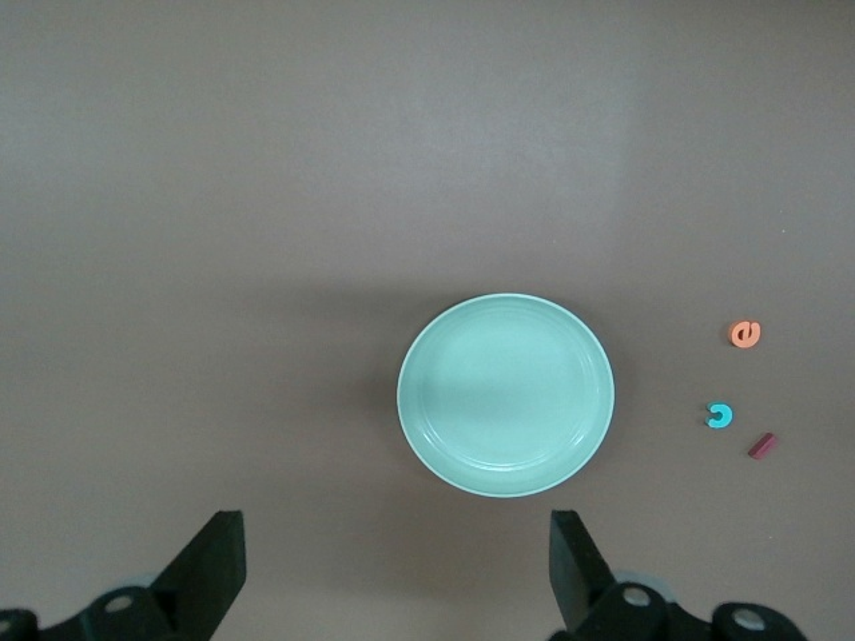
How much does the wrist need to advance for the fingertips to be even with the green plate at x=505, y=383? In inches, please. Digits only.
12.9

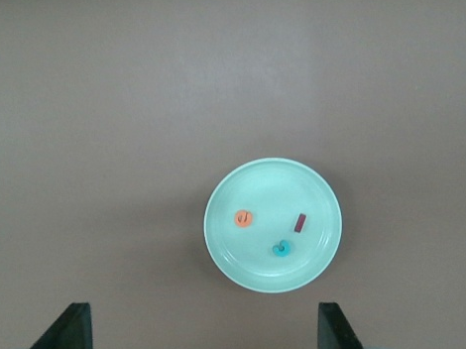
How much does the wrist need to advance for the fingertips to be even with the green plate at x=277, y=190? In inches, please. Digits only.
15.8

